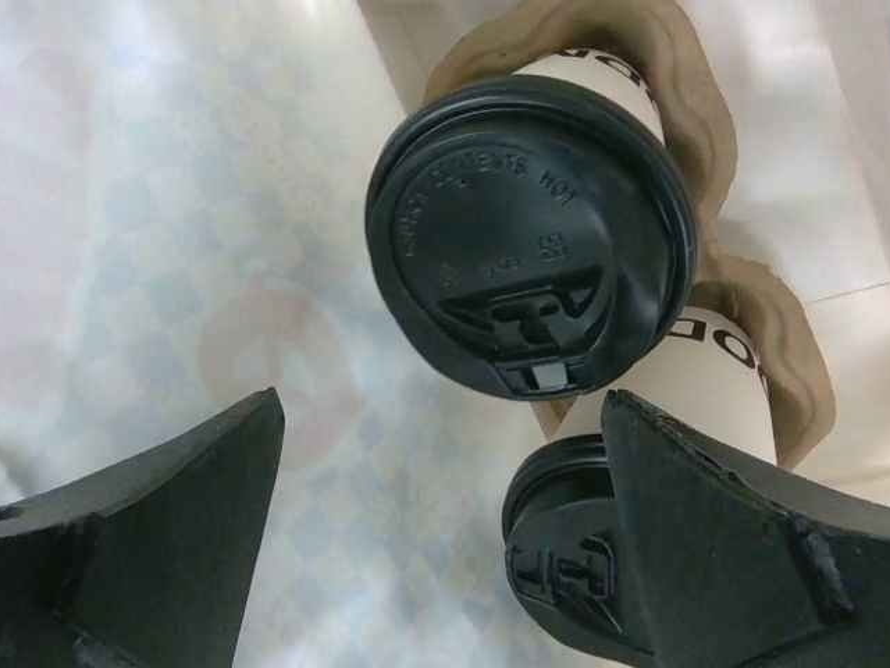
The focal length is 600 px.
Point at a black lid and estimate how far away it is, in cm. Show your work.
Position in the image: (530, 219)
Edge pixels: (389, 308), (675, 165)
Size in the image = √((675 − 389)² + (308 − 165)²) = 320 px
Physical size ≈ 8.0 cm
Depth = focal length × physical size / size in the image = 600 × 8.0 / 320 = 15.0 cm
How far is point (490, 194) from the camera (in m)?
0.142
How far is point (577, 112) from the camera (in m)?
0.133
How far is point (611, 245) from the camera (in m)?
0.140
